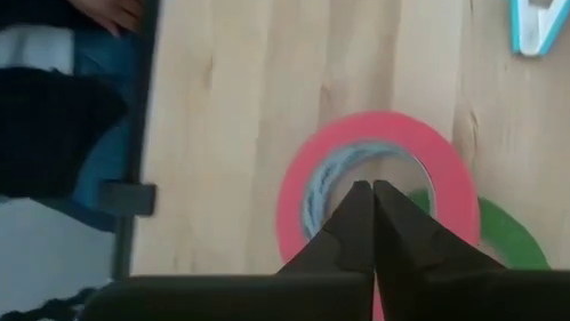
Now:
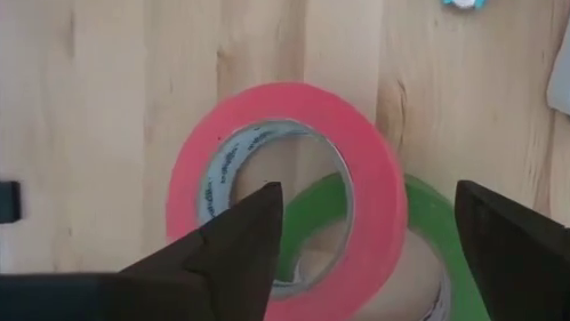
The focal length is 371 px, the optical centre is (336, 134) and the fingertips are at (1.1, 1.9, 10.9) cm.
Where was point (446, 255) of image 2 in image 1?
[514, 265]
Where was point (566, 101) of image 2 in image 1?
out of view
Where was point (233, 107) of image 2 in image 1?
[335, 130]
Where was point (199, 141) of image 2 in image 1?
[304, 157]
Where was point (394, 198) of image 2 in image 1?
[471, 209]
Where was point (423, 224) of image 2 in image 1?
[493, 235]
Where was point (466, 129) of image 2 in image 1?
[533, 157]
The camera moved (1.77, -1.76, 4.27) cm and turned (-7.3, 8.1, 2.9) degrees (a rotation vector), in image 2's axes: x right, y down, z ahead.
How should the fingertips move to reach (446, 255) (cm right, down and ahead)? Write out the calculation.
Match in image 1: (514, 265)
Lens distortion: small
Without the rotation = (514, 265) rotated by (7.3, -8.1, -2.9) degrees = (453, 201)
Shift in y = 201 − 255 = -54 px
Pixels from centre = 201 − 134 = 67 px
Depth = (focal length × move down − pixels from centre × move ahead) ÷ shift = (371 × (-1.76) − 67 × 4.27) ÷ (-54) = (-652.96 − 286.09) ÷ (-54) = -939.05 ÷ (-54) = 17.4 cm
Right of the camera = (x − centre x) × depth ÷ focal length = (446 − 336) × 17.4 ÷ 371 = 5.2 cm
Down from the camera = (y − centre y) × depth ÷ focal length = (255 − 134) × 17.4 ÷ 371 = 5.7 cm
From the fingertips = (right, down, depth) − fingertips = (5.2, 5.7, 17.4) − (1.1, 1.9, 10.9) = (4.1, 3.8, 6.5) cm
Is that point where the fingertips would close? no
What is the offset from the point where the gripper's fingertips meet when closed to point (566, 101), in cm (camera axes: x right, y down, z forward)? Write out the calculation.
Match in image 1: out of view, so can't triangulate
Depth ≈ 16.4 cm
Right of the camera = (x − centre x) × depth ÷ focal length = (566 − 336) × 16.4 ÷ 371 = 10.2 cm
Down from the camera = (y − centre y) × depth ÷ focal length = (101 − 134) × 16.4 ÷ 371 = -1.5 cm
From the fingertips = (right, down, depth) − fingertips = (10.2, -1.5, 16.4) − (1.1, 1.9, 10.9) = (9.1, -3.4, 5.5) cm
Is that point where the fingertips would close? no
